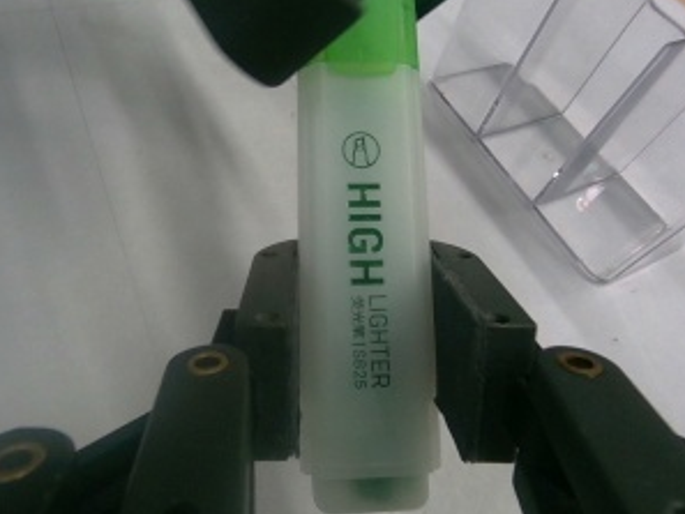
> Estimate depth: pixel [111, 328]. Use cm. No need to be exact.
15
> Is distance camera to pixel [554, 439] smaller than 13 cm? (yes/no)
Yes
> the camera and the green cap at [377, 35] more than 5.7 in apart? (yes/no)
No
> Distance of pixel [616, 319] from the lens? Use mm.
198
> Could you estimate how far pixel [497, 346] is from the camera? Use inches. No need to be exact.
3
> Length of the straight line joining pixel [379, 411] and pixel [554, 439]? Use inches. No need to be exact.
1
